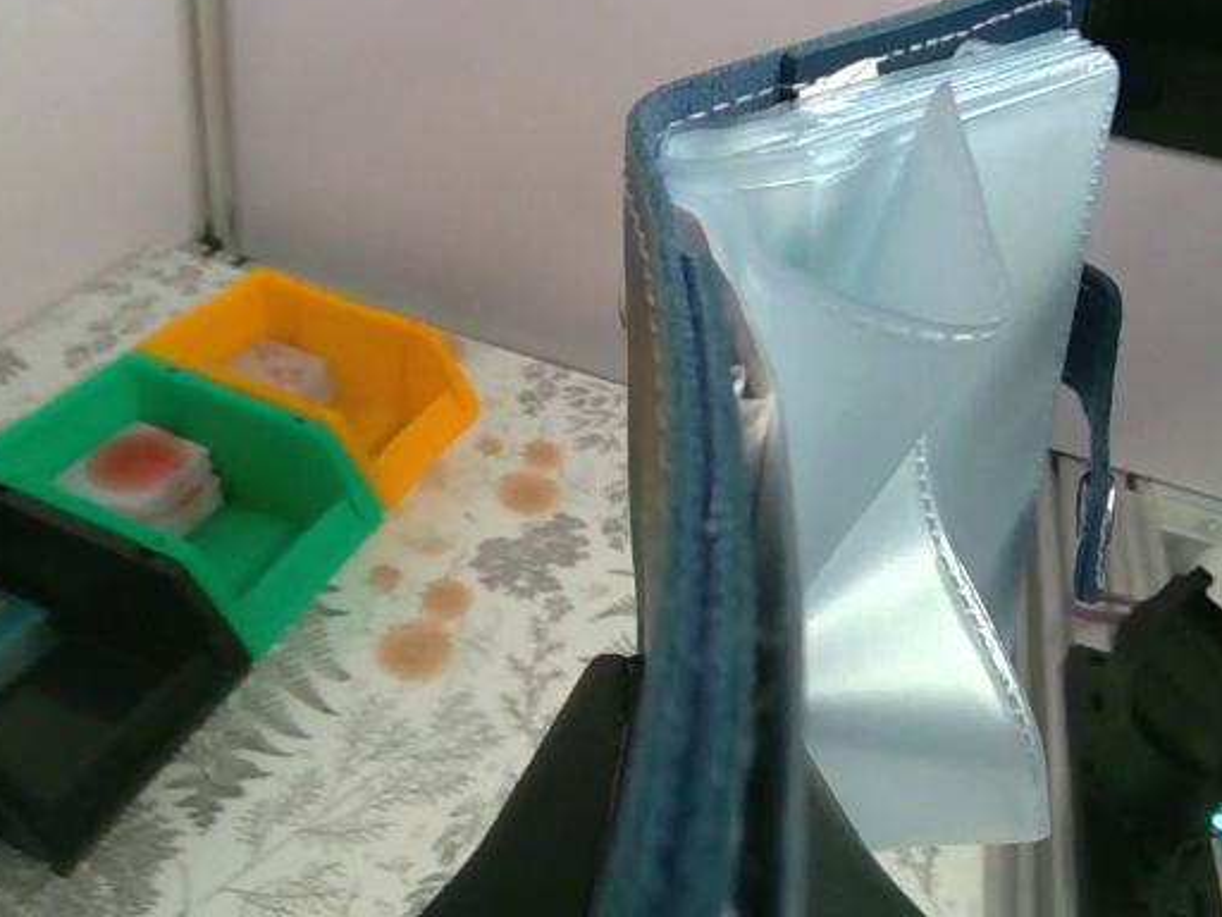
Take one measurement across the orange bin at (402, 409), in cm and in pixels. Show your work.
Physical size ≈ 18.4 cm
Opposite edges: (217, 296), (452, 443)
Size in pixels = √((452 - 217)² + (443 - 296)²) = 277 px
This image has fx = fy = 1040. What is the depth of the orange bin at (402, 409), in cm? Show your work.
Distance from the camera = focal length · physical size / size in pixels = 1040 · 18.4 / 277 = 69.1 cm
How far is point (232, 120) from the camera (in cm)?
86.9
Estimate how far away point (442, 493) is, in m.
0.674
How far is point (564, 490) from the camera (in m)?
0.696
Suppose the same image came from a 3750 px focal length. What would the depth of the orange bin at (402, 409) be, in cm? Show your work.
Distance from the camera = focal length · physical size / size in pixels = 3750 · 18.4 / 277 = 249.1 cm
